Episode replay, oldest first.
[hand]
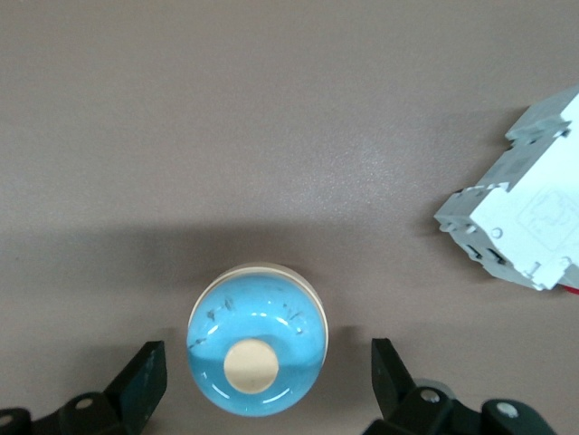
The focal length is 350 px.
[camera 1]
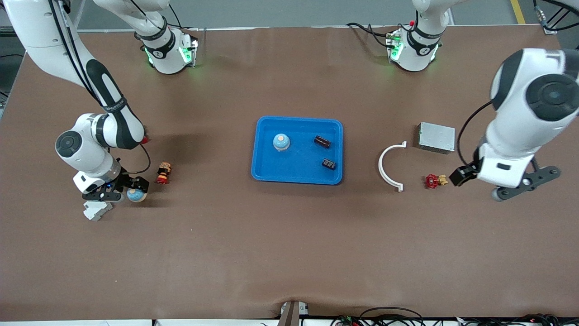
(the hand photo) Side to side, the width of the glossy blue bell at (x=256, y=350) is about 2.2 inches.
